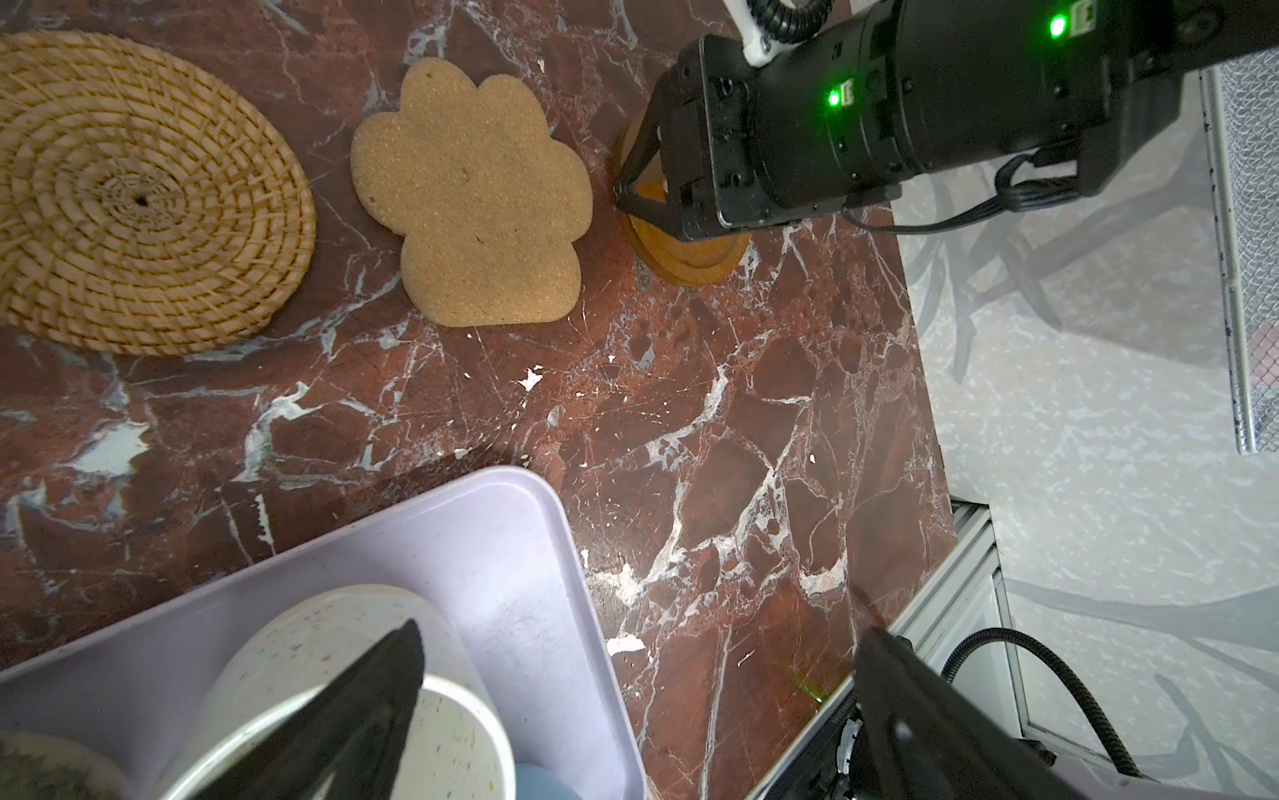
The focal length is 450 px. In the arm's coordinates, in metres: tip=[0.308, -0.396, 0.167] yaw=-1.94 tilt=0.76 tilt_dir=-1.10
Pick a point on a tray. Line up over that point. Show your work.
Tray: pixel (498, 554)
Going straight down, the gripper lands at: (465, 530)
Offset right in the picture: about 0.017 m
Offset up in the picture: about -0.013 m
Picture right, in the arm's axes = (cos(yaw), sin(yaw)) = (cos(-1.94), sin(-1.94)) = (-0.361, -0.933)
Picture up, in the arm's axes = (-sin(yaw), cos(yaw)) = (0.933, -0.361)
Move = offset right * picture right + offset up * picture up = 0.017 * (-0.361, -0.933) + (-0.013) * (0.933, -0.361) = (-0.018, -0.011) m
New position = tip + move = (0.308, -0.396) + (-0.018, -0.011) = (0.290, -0.407) m
Length of the move = sqrt((-0.018)^2 + (-0.011)^2) = 0.021 m
Lined up before moving (within 0.02 m)? 0.021 >= 0.02, so no
